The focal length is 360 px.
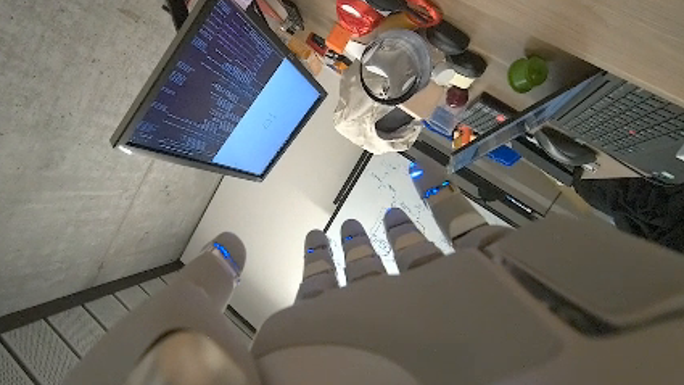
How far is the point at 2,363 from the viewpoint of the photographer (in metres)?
1.18

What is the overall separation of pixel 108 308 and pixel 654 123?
213.2 cm

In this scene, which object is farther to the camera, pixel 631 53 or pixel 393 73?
pixel 393 73

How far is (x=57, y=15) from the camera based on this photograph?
0.94 metres

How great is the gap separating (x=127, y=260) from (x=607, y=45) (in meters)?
2.23

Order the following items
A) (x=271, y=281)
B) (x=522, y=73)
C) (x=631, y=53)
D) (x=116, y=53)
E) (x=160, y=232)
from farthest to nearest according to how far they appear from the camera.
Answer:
(x=271, y=281) > (x=160, y=232) > (x=116, y=53) > (x=522, y=73) > (x=631, y=53)

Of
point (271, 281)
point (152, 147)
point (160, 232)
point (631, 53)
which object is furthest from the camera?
point (271, 281)

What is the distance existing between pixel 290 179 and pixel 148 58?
3.863 ft

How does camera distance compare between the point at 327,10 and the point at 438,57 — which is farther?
the point at 327,10

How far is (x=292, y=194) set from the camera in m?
2.35

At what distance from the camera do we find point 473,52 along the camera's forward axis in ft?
2.30

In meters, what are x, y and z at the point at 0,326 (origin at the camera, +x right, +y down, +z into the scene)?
(-1.404, 0.508, 1.280)

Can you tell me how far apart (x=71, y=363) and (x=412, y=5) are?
174.8 centimetres

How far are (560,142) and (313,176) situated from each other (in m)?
1.63

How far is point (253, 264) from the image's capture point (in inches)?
94.26

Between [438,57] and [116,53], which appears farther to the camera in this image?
[116,53]

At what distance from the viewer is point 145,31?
49.29 inches

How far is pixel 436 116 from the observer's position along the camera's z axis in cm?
107.1

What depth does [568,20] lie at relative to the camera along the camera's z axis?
0.40m

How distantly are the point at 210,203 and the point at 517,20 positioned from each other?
2.34 metres

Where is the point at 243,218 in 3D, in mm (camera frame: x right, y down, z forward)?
(-696, 165, 2411)

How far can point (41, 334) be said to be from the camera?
137.3 centimetres

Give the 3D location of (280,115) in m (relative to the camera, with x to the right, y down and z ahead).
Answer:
(-0.194, -0.219, 1.078)
